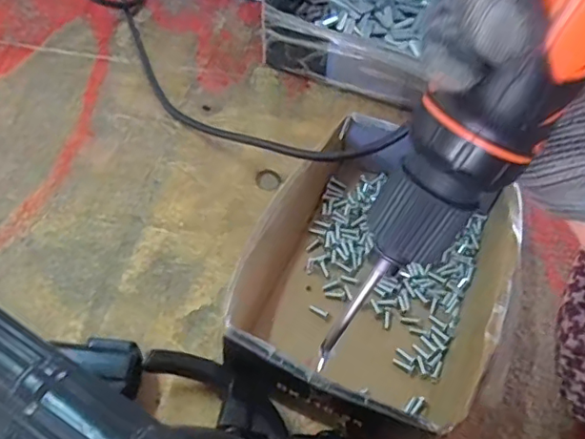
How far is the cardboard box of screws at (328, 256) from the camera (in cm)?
34.9
